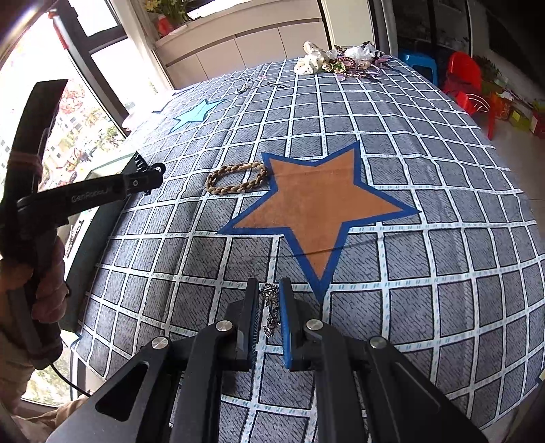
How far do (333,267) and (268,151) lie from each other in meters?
0.15

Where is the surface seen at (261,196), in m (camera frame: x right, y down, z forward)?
(-0.005, -0.032, 0.188)

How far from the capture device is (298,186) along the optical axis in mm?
182

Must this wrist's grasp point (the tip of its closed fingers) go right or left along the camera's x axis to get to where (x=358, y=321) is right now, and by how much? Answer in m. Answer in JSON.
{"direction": "right", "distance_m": 0.056}

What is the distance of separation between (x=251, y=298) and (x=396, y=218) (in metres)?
0.12

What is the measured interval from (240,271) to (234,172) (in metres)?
0.12

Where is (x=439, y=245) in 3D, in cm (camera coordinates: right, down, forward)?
(12.9, 1.0, 11.7)

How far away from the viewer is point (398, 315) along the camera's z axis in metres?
0.11

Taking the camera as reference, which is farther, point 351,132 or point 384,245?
point 351,132

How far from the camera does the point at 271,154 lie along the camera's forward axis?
8.47 inches

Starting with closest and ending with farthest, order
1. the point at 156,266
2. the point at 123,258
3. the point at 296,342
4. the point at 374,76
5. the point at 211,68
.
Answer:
the point at 296,342
the point at 156,266
the point at 123,258
the point at 374,76
the point at 211,68

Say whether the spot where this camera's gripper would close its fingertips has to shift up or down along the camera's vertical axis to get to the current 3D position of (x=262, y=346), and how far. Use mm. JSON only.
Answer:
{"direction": "down", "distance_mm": 38}

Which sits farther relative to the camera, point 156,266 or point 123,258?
point 123,258

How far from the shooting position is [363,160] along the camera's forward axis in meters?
0.18

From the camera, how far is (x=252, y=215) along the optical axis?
0.589 ft

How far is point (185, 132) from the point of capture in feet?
1.05

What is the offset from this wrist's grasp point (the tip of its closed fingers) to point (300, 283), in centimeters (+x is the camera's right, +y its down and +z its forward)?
(2.1, -0.2, 0.9)

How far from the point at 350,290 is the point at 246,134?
0.740ft

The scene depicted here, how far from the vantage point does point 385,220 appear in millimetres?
142

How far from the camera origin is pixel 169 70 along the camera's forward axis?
3.461 ft

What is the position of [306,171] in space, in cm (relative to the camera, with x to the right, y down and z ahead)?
(3.7, -5.7, 18.8)

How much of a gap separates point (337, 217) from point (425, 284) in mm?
85

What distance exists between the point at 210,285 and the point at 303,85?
36.1 cm

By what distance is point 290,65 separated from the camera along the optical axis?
0.40 metres

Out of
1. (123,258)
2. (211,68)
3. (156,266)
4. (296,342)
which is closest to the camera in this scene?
(296,342)

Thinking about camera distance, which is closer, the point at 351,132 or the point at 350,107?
the point at 351,132

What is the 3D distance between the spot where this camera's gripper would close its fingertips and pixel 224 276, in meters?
0.04
